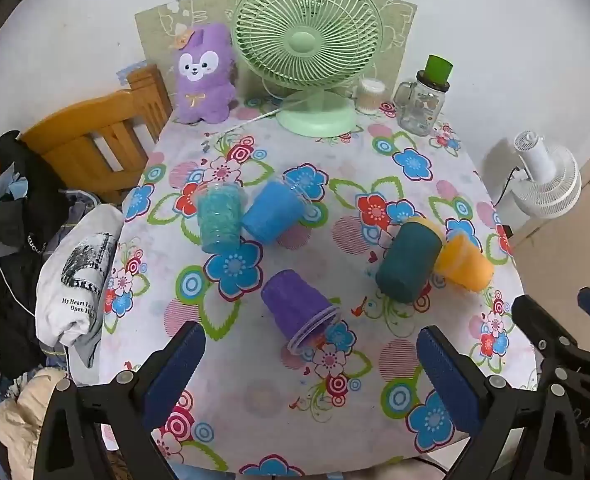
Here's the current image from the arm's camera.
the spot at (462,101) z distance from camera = 526 mm
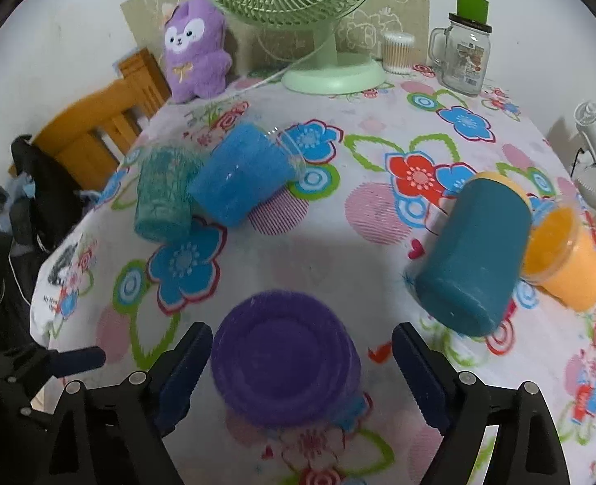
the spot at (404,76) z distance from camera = 341 mm
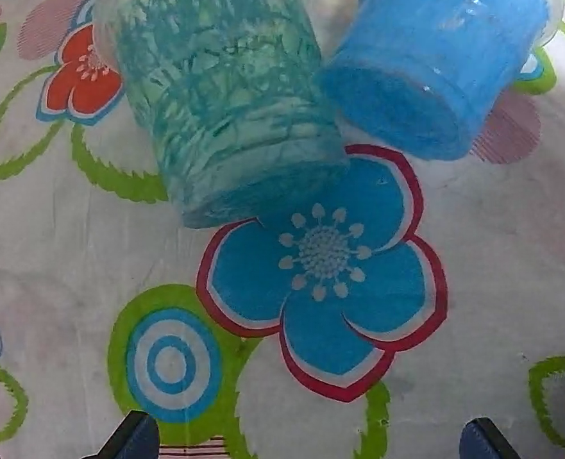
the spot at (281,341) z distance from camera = 129 mm
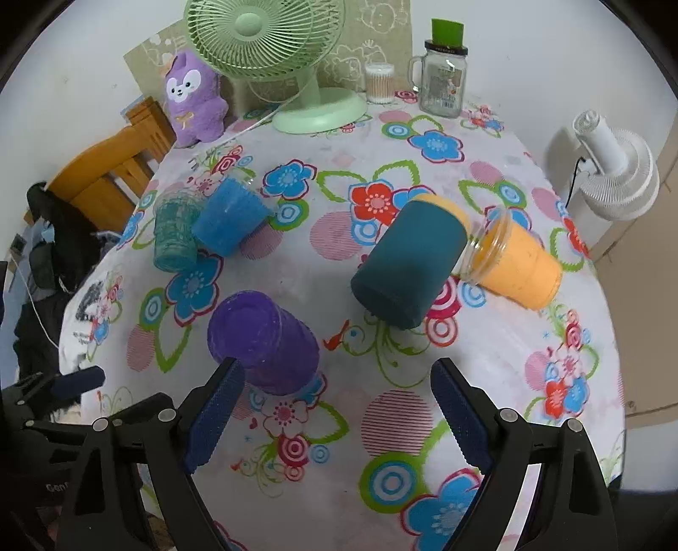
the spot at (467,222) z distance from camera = 202 mm
